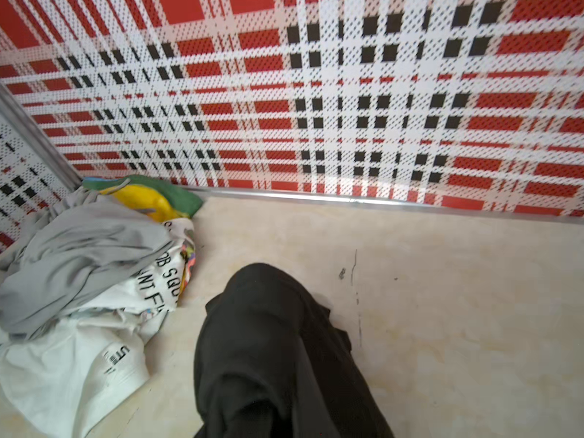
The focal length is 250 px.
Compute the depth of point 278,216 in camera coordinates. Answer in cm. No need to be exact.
49 cm.
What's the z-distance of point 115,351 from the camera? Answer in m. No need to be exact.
0.30 m.
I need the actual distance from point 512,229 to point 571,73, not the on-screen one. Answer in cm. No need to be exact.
21 cm.
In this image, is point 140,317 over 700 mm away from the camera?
No.
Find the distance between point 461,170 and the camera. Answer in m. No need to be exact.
0.44 m.
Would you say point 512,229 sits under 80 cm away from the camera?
Yes.
